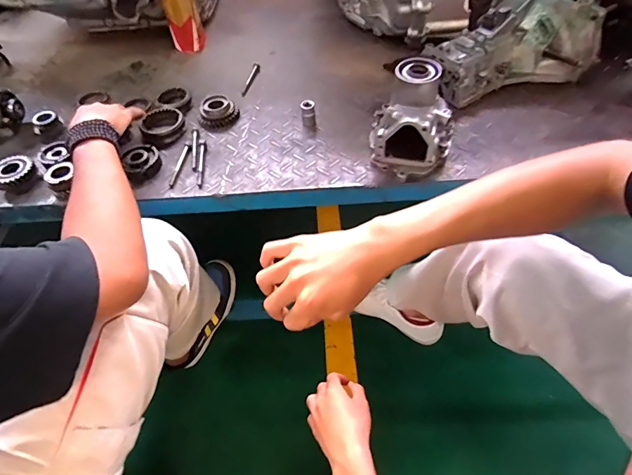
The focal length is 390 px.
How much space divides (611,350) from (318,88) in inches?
25.77

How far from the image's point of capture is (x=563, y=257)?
449 mm

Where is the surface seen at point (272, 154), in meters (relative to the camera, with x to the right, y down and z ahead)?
(-0.076, -0.143, 0.673)

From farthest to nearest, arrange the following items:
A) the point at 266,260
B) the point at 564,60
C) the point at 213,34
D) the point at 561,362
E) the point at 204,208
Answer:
the point at 213,34 > the point at 564,60 > the point at 204,208 > the point at 561,362 > the point at 266,260

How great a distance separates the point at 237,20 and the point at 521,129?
0.760 metres

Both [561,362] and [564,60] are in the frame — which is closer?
[561,362]

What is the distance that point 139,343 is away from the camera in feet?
1.628

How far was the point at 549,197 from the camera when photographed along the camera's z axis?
36.7cm

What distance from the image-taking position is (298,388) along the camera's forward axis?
4.489 feet

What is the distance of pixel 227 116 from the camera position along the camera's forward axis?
729 millimetres

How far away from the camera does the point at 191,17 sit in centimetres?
86.3

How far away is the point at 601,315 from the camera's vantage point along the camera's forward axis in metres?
0.436

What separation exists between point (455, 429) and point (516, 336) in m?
0.643

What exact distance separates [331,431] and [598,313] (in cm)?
35.8

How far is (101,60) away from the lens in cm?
92.4

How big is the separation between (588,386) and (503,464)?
23.98 inches

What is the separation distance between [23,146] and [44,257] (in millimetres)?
490

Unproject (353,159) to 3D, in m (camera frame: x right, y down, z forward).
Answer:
(0.064, -0.133, 0.664)

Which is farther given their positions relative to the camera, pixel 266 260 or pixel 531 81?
pixel 531 81

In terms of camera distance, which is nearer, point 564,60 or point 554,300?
point 554,300

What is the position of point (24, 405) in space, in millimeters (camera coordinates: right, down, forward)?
(-284, 164, 381)

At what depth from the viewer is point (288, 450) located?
4.188 feet

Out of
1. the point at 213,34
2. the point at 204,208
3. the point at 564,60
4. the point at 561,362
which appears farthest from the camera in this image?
the point at 213,34
